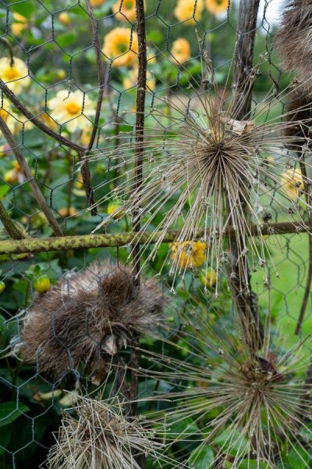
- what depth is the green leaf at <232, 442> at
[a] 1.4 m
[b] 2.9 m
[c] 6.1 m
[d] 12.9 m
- a
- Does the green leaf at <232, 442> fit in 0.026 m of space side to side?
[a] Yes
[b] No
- b
